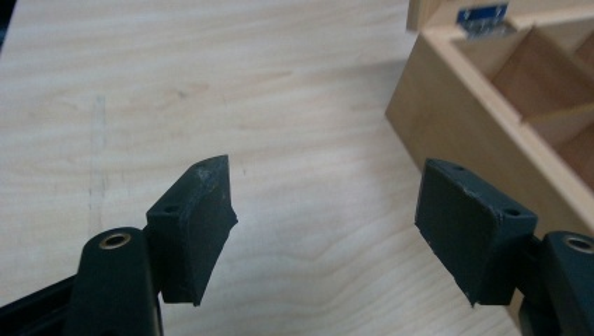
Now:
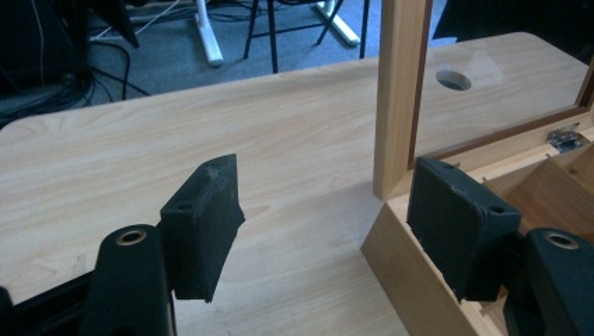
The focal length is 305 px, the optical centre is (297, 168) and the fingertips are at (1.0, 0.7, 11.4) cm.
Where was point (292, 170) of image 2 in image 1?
[317, 44]
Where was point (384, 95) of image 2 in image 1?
out of view
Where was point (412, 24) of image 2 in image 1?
out of view
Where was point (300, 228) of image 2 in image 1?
[323, 91]
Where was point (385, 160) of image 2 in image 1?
out of view
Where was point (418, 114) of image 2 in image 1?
out of view
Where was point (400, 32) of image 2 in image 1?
out of view
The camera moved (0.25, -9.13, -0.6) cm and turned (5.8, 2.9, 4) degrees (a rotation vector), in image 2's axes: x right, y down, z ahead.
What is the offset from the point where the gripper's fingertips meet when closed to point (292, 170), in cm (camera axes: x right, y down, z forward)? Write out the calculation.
Match in image 1: (317, 44)
Lens distortion: small
Without the rotation = (317, 44) rotated by (-5.8, -2.9, -4) degrees = (294, 78)
Disparity in y = 78 - 170 = -92 px
Pixels from centre = 78 - 168 = -90 px
Depth = (focal length · move down - pixels from centre · move ahead) / disparity = (305 · (-9.13) - (-90) · (-0.6)) / (-92) = (-2784.65 - 54) / (-92) = -2838.65 / (-92) = 30.9 cm
Right of the camera = (x - centre x) · depth / focal length = (292 - 297) · 30.9 / 305 = -0.5 cm
Down from the camera = (y - centre y) · depth / focal length = (170 - 168) · 30.9 / 305 = 0.2 cm
Offset = (right, down, depth) - fingertips = (-0.5, 0.2, 30.9) - (1.0, 0.7, 11.4) = (-1.5, -0.5, 19.5) cm
Between the fingers? no
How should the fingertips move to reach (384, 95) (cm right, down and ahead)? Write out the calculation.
Match in image 1: out of view, so can't triangulate
Depth ≈ 17.4 cm
Right of the camera = (x - centre x) · depth / focal length = (384 - 297) · 17.4 / 305 = 5.0 cm
Down from the camera = (y - centre y) · depth / focal length = (95 - 168) · 17.4 / 305 = -4.2 cm
Offset = (right, down, depth) - fingertips = (5.0, -4.2, 17.4) - (1.0, 0.7, 11.4) = (4.0, -4.9, 6.0) cm
Between the fingers? no
